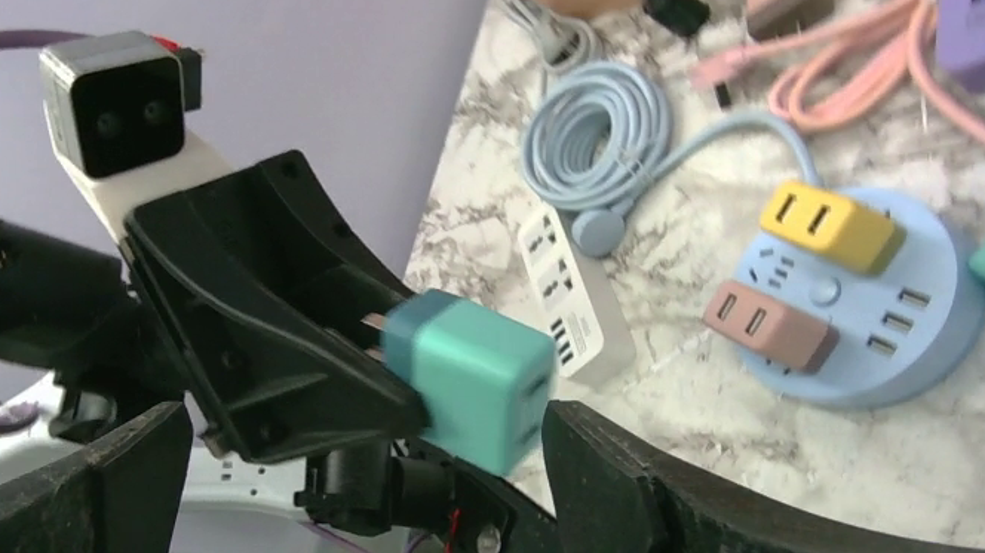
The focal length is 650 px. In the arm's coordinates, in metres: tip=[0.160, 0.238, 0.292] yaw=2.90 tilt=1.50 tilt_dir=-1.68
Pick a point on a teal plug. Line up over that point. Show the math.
Teal plug: at (465, 353)
Going straight down, the gripper lands at: (960, 544)
Offset right in the picture ≈ -0.001 m
Offset up in the picture ≈ 0.024 m
Picture right, in the arm's axes = (cos(yaw), sin(yaw)) = (cos(2.90), sin(2.90)) = (-0.971, 0.239)
Picture up, in the arm's axes = (-sin(yaw), cos(yaw)) = (-0.239, -0.971)
Move = offset right × picture right + offset up × picture up = -0.001 × (-0.971, 0.239) + 0.024 × (-0.239, -0.971) = (-0.005, -0.024) m
Goal = tip + move = (0.160, 0.238) + (-0.005, -0.024) = (0.155, 0.214) m
Length of the move = √((-0.005)² + (-0.024)²) = 0.025 m
Lined up before moving (within 0.02 m)? 0.025 ≥ 0.02, so no
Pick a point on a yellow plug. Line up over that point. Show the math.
Yellow plug: at (815, 218)
Going straight down, the gripper lands at: (960, 544)
Offset right in the picture ≈ 0.028 m (measured in the arm's xy plane; from this camera angle, the point appears left of the landing spot)
Offset up in the picture ≈ 0.127 m
Picture right, in the arm's axes = (cos(yaw), sin(yaw)) = (cos(2.90), sin(2.90)) = (-0.971, 0.239)
Picture up, in the arm's axes = (-sin(yaw), cos(yaw)) = (-0.239, -0.971)
Move = offset right × picture right + offset up × picture up = 0.028 × (-0.971, 0.239) + 0.127 × (-0.239, -0.971) = (-0.058, -0.117) m
Goal = tip + move = (0.160, 0.238) + (-0.058, -0.117) = (0.102, 0.121) m
Length of the move = √((-0.058)² + (-0.117)²) = 0.131 m
Lined up before moving (within 0.02 m)? 0.131 ≥ 0.02, so no
